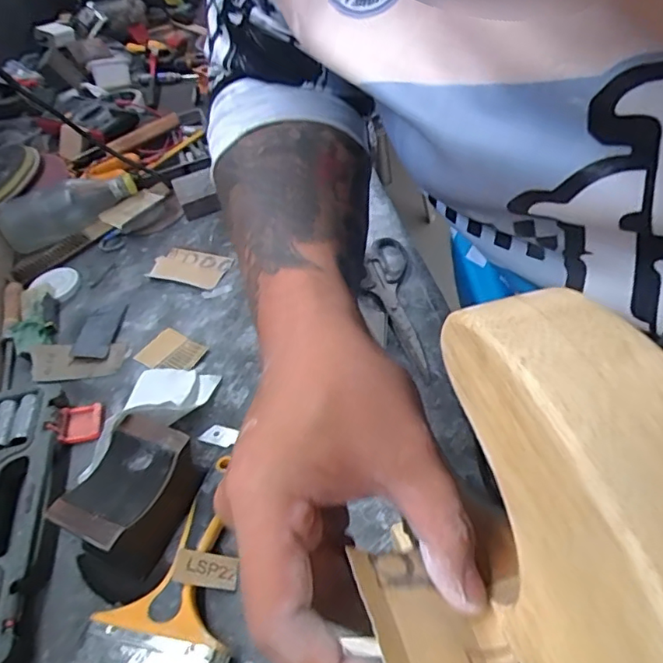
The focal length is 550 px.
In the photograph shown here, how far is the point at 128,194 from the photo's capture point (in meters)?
0.730

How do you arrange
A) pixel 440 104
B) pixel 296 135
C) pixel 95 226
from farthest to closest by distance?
1. pixel 95 226
2. pixel 296 135
3. pixel 440 104

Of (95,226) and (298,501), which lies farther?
(95,226)

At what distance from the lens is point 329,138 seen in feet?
0.991

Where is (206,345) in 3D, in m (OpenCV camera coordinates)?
(-0.126, 0.015, 0.559)

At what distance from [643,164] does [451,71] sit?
6.0 centimetres

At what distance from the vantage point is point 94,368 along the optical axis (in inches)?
21.95

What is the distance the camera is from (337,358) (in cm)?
21.0

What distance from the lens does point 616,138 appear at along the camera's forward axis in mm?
147

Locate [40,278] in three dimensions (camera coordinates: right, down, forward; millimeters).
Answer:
(-350, -63, 668)

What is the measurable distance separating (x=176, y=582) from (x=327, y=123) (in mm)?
312

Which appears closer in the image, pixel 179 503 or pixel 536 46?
pixel 536 46

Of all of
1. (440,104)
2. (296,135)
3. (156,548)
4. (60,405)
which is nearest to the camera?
(440,104)

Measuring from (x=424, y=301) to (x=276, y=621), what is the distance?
0.425m

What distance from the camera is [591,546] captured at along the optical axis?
120mm

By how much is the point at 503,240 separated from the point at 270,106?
16.4cm

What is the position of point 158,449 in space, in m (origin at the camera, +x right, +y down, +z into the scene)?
(-0.128, 0.087, 0.410)

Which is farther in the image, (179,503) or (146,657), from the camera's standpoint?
(179,503)

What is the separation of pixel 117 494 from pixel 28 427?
0.144 metres

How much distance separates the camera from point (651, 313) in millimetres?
179

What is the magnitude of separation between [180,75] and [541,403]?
3.586ft

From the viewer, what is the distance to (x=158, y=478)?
1.316ft

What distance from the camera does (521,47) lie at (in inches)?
5.84
